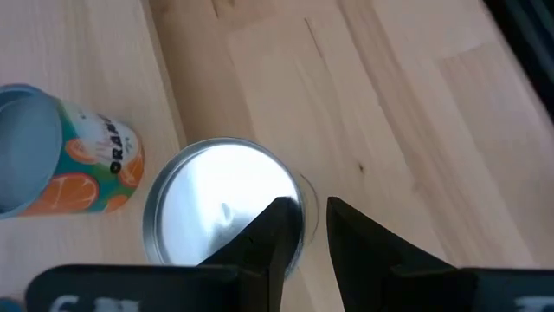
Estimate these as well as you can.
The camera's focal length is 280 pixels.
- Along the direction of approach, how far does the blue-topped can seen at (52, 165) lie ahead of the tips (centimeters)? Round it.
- approx. 2 centimeters
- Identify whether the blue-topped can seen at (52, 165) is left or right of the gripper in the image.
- left
